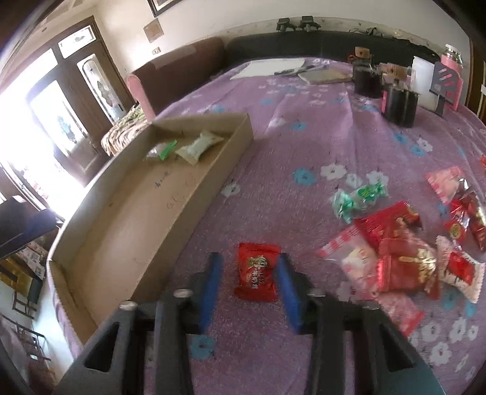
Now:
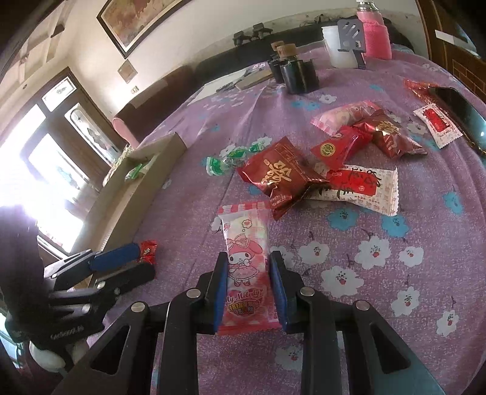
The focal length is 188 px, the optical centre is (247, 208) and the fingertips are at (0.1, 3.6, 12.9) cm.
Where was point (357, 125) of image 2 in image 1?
[463, 201]
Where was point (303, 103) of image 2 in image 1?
[406, 141]
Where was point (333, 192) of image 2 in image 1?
[453, 277]
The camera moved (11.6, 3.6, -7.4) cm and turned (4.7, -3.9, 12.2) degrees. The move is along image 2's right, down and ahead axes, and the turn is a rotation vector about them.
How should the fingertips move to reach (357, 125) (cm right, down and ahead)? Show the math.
Same point in image 1: (463, 201)
Lens distortion: too large to triangulate
Estimated depth ≈ 15.4 cm
Right of the camera ≈ 11.3 cm
Down from the camera ≈ -8.6 cm
Offset = (right, down, depth) − fingertips = (11.3, -8.6, 15.4) − (0.1, 3.6, 12.9) = (11.2, -12.2, 2.5) cm
Would closing now pinch that exact spot? no
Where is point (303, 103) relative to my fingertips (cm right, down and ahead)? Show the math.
Same point in image 1: (406, 141)
Lens distortion: too large to triangulate
Estimated depth ≈ 23.8 cm
Right of the camera ≈ 8.3 cm
Down from the camera ≈ -15.6 cm
Offset = (right, down, depth) − fingertips = (8.3, -15.6, 23.8) − (0.1, 3.6, 12.9) = (8.2, -19.2, 10.9) cm
Would closing now pinch that exact spot? no
